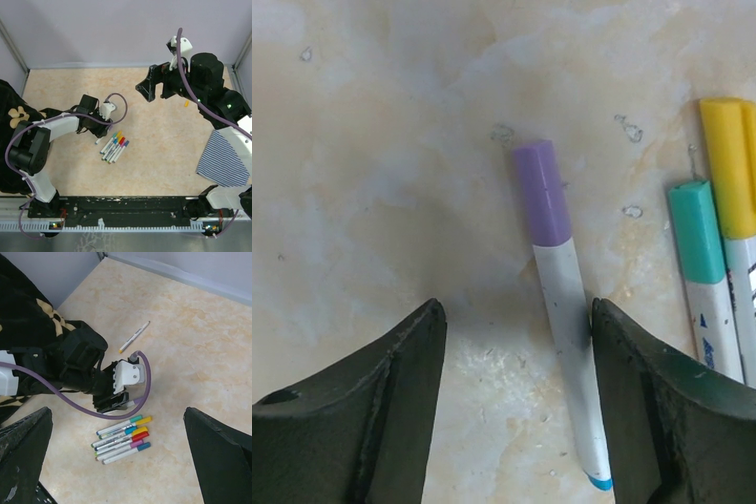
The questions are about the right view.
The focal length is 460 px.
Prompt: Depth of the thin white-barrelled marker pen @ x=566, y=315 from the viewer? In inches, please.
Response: 5.8

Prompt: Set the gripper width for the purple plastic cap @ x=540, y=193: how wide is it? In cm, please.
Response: 1.3

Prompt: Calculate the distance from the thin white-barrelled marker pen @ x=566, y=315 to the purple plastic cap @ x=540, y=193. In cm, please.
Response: 4.1

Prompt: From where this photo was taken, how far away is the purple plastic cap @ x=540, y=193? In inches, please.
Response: 5.3

